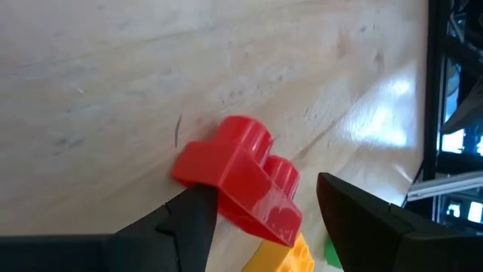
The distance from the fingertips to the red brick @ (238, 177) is 0.020m.
